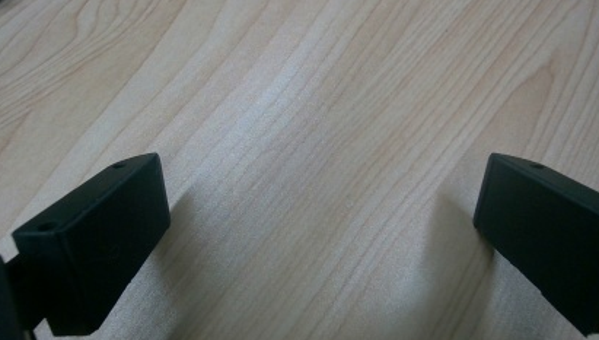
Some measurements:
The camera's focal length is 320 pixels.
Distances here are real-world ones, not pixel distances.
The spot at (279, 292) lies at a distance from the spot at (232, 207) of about 2.8 cm.
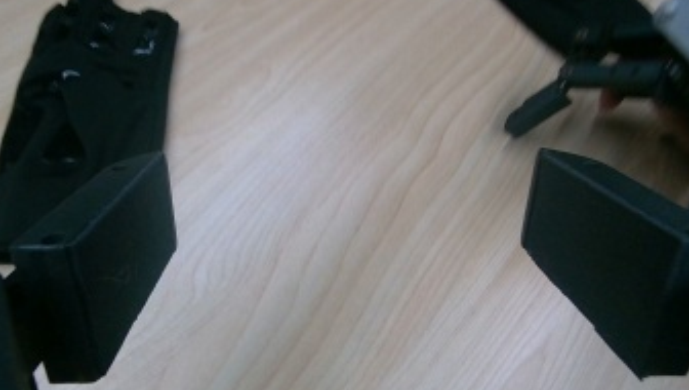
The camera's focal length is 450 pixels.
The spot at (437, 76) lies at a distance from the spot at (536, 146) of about 8.2 cm.
